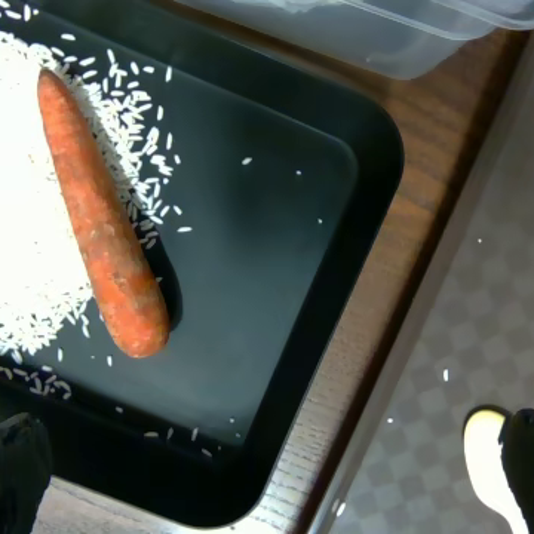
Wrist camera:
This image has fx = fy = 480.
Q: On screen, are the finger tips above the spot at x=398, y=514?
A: Yes.
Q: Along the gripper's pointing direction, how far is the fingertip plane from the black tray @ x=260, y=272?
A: Around 0.132 m.
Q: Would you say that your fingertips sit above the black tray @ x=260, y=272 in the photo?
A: No.
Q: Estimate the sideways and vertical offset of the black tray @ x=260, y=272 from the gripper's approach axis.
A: 0.005 m to the left, then 0.029 m down.
